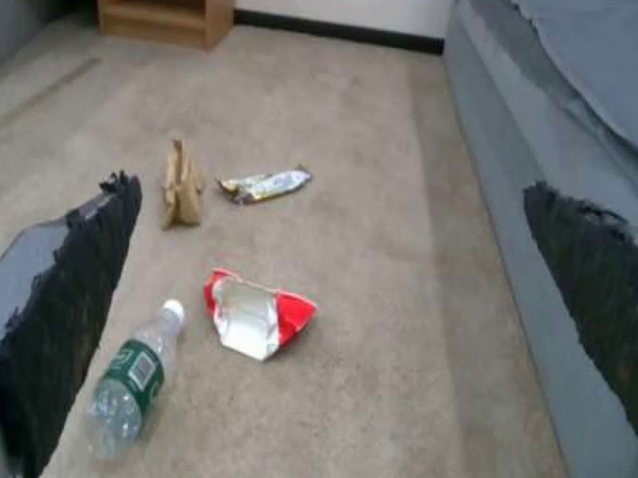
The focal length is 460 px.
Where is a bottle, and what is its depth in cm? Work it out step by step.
Position in the image: (128, 387)
Opposite edges: (109, 365), (159, 389)
Size in the image = √((159 - 109)² + (389 - 365)²) = 55 px
True size ≈ 5.9 cm
Distance = focal length × true size / size in the image = 460 × 5.9 / 55 = 49.3 cm
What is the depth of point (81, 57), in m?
1.399
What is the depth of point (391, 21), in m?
1.750
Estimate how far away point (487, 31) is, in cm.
100.9
